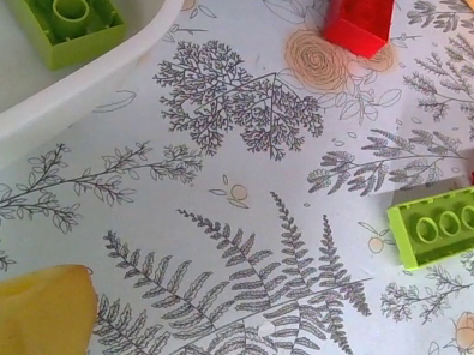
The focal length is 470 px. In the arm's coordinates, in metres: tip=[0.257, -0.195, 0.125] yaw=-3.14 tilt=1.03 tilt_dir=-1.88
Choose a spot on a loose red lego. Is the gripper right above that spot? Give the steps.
Loose red lego: pixel (359, 8)
Spot straight below the gripper: (189, 324)
Offset right in the image ~ 0.069 m
Offset up in the image ~ 0.161 m
Image right, in the arm's axes = (cos(yaw), sin(yaw)) = (cos(-3.14), sin(-3.14)) = (-1.000, -0.002)
Image up, in the arm's axes = (-sin(yaw), cos(yaw)) = (0.002, -1.000)
Move = offset right * image right + offset up * image up = 0.069 * (-1.000, -0.002) + 0.161 * (0.002, -1.000) = (-0.069, -0.161) m
Goal = tip + move = (0.257, -0.195) + (-0.069, -0.161) = (0.188, -0.356) m
Distance to move = sqrt((-0.069)**2 + (-0.161)**2) = 0.175 m
Lined up (within 0.02 m)? 0.175 >= 0.02, so no
